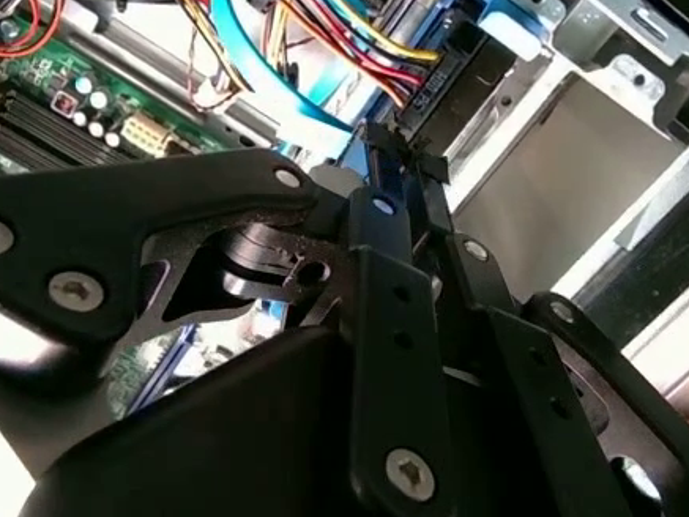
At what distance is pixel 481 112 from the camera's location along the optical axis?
0.577ft

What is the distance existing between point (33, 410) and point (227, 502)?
2.3 cm

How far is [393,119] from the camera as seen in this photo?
18.0 centimetres

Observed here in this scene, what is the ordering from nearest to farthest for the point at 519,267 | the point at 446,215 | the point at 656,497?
the point at 656,497 → the point at 446,215 → the point at 519,267

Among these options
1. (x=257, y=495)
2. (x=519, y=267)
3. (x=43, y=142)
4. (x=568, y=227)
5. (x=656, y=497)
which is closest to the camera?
(x=257, y=495)

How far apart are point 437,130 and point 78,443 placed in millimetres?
138

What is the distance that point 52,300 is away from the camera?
0.068m

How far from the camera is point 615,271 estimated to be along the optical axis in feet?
0.582

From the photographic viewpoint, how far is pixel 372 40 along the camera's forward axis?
0.533ft

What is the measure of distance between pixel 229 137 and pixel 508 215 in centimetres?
15.3

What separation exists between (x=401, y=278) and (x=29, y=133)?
29.7 cm

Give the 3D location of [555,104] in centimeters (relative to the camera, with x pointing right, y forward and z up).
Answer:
(10.7, 30.9, 7.8)

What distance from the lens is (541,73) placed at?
0.169 metres

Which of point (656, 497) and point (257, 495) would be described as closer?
point (257, 495)

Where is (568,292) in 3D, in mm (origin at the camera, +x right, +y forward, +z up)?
(67, 186, -10)

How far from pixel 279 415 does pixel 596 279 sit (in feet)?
0.442

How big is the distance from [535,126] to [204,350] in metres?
0.236

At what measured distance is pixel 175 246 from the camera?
3.62 inches

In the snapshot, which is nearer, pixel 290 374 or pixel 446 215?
pixel 290 374

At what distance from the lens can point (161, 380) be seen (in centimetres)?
39.9

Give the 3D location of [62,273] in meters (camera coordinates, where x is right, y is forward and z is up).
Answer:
(-0.032, 0.071, -0.002)

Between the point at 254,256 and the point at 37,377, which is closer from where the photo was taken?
the point at 37,377

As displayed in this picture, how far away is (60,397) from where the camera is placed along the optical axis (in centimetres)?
7.0
